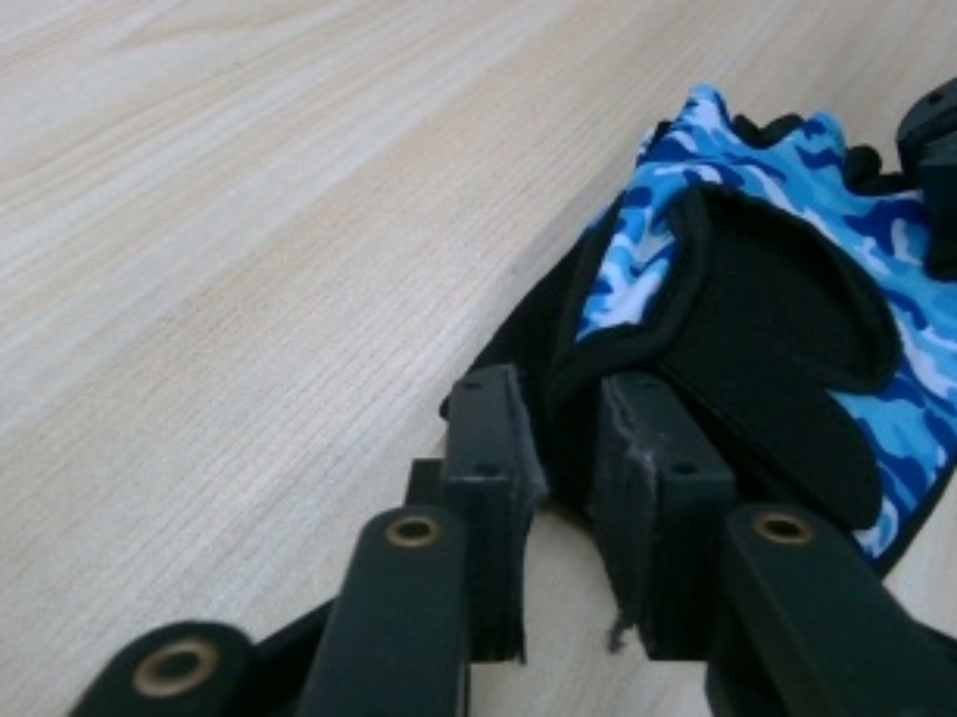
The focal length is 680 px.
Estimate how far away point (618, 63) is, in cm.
20.3
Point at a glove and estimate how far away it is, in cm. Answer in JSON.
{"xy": [743, 285], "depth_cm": 11.6}
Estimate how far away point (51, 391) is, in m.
0.122
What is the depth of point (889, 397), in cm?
12.6
